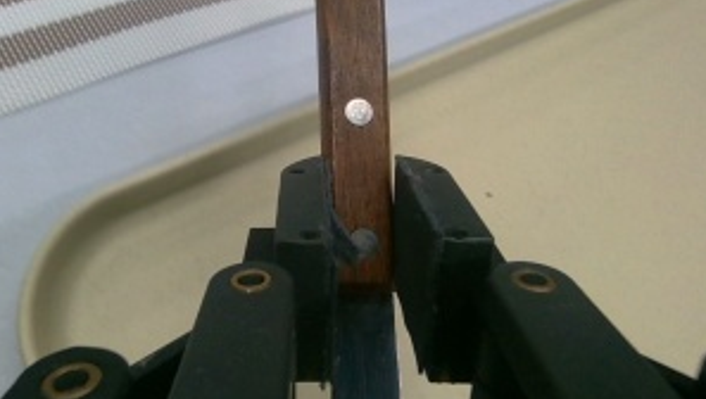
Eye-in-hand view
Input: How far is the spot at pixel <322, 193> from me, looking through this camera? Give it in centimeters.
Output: It's roughly 8.8 centimeters from the lens.
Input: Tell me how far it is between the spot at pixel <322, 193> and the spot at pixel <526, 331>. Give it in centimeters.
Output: I'd say 3.9 centimeters.
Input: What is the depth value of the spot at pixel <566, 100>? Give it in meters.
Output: Roughly 0.220 meters from the viewpoint.
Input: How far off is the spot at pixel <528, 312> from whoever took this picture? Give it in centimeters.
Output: 6.8 centimeters or so.
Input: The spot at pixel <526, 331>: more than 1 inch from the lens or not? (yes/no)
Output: Yes
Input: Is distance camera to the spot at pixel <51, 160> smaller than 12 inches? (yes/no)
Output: Yes
